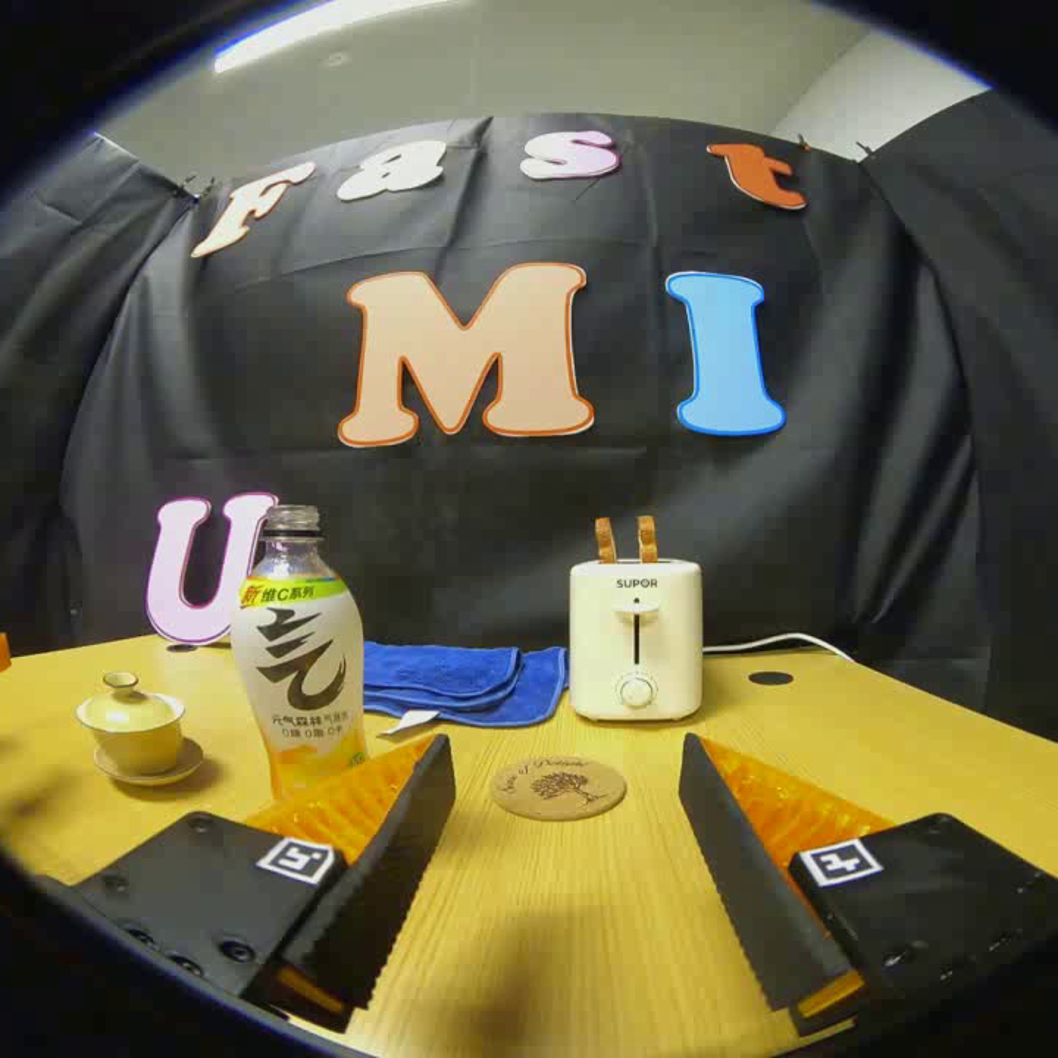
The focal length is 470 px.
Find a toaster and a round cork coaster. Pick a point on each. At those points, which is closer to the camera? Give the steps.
Toaster: at (631, 597), depth ≈ 40.9 cm
Round cork coaster: at (553, 788), depth ≈ 28.8 cm
Comparison: 28.8 < 40.9
Answer: round cork coaster
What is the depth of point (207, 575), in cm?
69.3
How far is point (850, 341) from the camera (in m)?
0.658
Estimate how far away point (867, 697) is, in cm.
42.5
